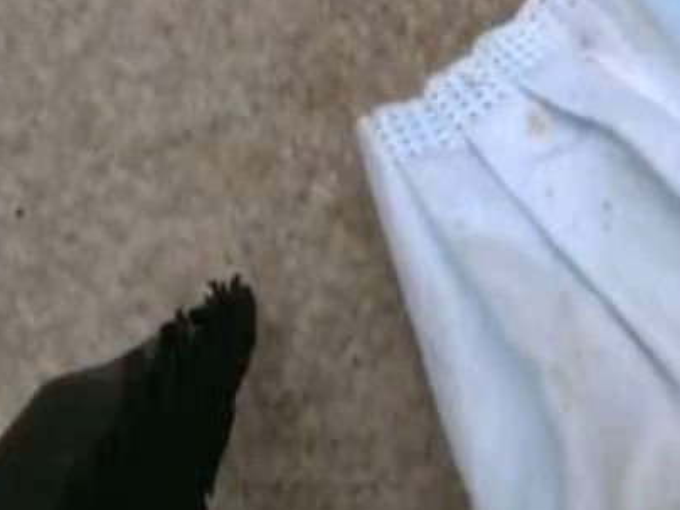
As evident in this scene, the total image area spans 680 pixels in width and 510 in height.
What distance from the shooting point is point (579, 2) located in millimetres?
133

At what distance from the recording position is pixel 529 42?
13.3 centimetres

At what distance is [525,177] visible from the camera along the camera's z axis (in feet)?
0.408

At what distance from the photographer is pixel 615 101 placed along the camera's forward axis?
12.2 cm

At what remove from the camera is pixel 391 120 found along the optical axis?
0.136m

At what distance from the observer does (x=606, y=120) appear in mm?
121

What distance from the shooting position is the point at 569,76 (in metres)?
0.127

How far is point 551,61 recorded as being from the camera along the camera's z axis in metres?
0.130
